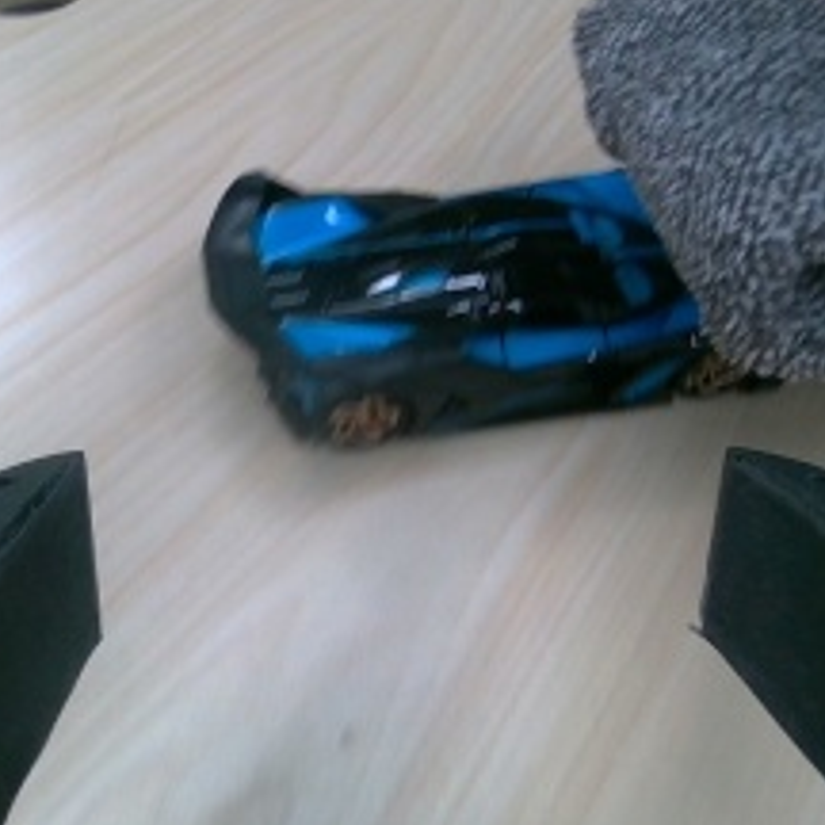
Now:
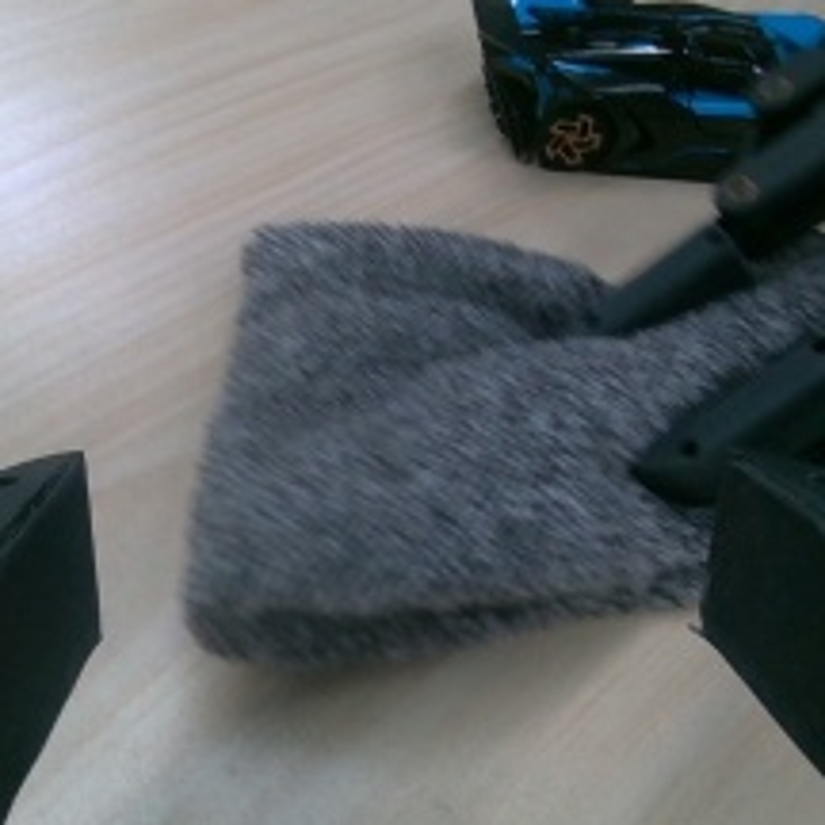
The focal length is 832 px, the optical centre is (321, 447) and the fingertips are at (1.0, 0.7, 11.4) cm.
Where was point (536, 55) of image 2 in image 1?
[289, 342]
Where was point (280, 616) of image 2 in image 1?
out of view
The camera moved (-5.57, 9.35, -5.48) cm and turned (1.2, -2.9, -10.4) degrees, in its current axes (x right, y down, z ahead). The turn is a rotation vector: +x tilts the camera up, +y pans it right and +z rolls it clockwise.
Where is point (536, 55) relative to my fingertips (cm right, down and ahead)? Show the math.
In image 1: (289, 342)
Lens distortion: small
With the camera's turn undone = (289, 342) rotated by (-1.2, 2.9, 10.4) degrees = (349, 359)
Parallax in y = 359 − 55 = 304 px
Pixels from centre = 359 − 447 = -88 px
Depth = (focal length × move down − pixels from centre × move ahead) ÷ parallax = (832 × 9.35 − (-88) × (-5.48)) ÷ 304 = (7779.2 − 482.24) ÷ 304 = 7296.96 ÷ 304 = 24.0 cm
Right of the camera = (x − centre x) × depth ÷ focal length = (536 − 321) × 24.0 ÷ 832 = 6.2 cm
Down from the camera = (y − centre y) × depth ÷ focal length = (55 − 447) × 24.0 ÷ 832 = -11.3 cm
From the fingertips = (right, down, depth) − fingertips = (6.2, -11.3, 24.0) − (1.0, 0.7, 11.4) = (5.2, -12.0, 12.6) cm
If I closed now, would that point be between the fingertips? no
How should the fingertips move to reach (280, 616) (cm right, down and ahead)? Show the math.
In image 1: out of view, so can't triangulate
Depth by eye ≈ 12.5 cm
Right of the camera = (x − centre x) × depth ÷ focal length = (280 − 321) × 12.5 ÷ 832 = -0.6 cm
Down from the camera = (y − centre y) × depth ÷ focal length = (616 − 447) × 12.5 ÷ 832 = 2.5 cm
From the fingertips = (right, down, depth) − fingertips = (-0.6, 2.5, 12.5) − (1.0, 0.7, 11.4) = (-1.6, 1.8, 1.1) cm
If I closed now, would that point be between the fingertips? no
